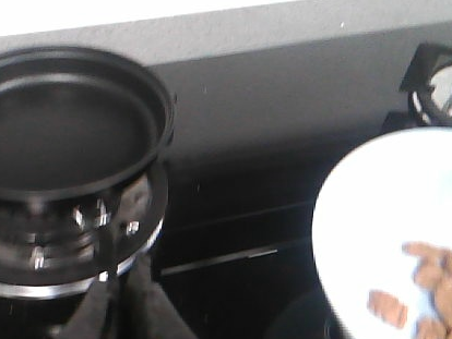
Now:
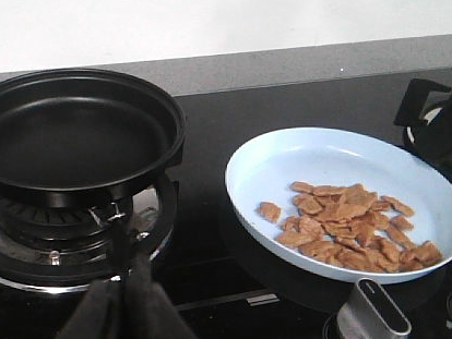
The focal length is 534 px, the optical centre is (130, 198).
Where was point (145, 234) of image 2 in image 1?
[135, 228]
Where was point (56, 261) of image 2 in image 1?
[39, 262]
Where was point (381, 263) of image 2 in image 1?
hidden
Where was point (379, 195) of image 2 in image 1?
hidden
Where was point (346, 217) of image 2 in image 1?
hidden
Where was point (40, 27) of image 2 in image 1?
out of view
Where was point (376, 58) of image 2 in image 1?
[378, 11]
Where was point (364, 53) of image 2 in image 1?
[365, 6]
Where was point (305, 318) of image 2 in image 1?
[304, 317]
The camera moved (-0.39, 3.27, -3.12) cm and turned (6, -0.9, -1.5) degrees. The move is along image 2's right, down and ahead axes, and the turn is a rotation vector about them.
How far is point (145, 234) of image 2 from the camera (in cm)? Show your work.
Same point in image 1: (135, 228)
Lens distortion: small
Corrected for the turn = (135, 228) rotated by (-6, 0.9, 1.5) degrees = (142, 285)
Parallax in y = 285 - 234 = 51 px
Pixels from centre = 285 - 198 = 87 px
Depth = (focal length × move down - pixels from centre × move ahead) / parallax = (534 × 3.27 - 87 × (-3.12)) / 51 = (1746.18 - (-271.44)) / 51 = 2017.62 / 51 = 39.6 cm
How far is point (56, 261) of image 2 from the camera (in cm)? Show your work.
Same point in image 1: (39, 262)
Lens distortion: small
Corrected for the turn = (39, 262) rotated by (-6, 0.9, 1.5) degrees = (44, 317)
Parallax in y = 317 - 261 = 56 px
Pixels from centre = 317 - 198 = 119 px
Depth = (focal length × move down - pixels from centre × move ahead) / parallax = (534 × 3.27 - 119 × (-3.12)) / 56 = (1746.18 - (-371.28)) / 56 = 2117.46 / 56 = 37.8 cm
